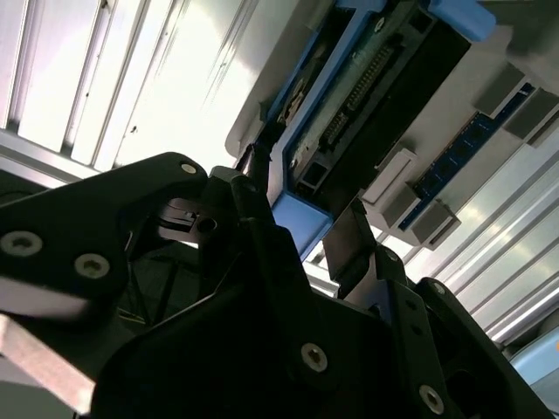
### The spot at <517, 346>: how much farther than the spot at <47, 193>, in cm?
34.1 cm

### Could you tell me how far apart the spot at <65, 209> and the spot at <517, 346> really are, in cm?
50.6 cm

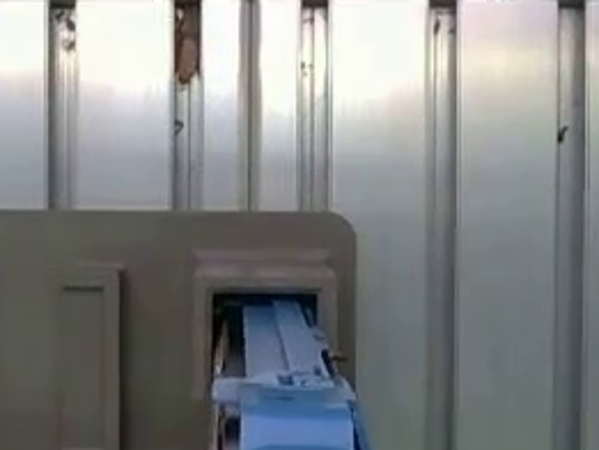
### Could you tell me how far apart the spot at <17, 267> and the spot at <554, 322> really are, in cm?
16.8 cm

